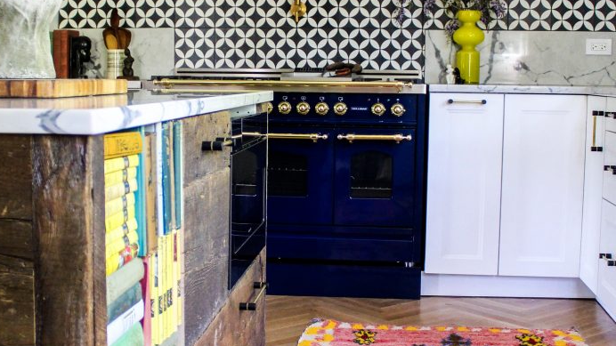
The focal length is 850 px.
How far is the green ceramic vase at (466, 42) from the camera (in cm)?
407.0
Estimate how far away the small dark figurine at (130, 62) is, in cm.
441.8
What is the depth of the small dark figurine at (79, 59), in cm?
434.0
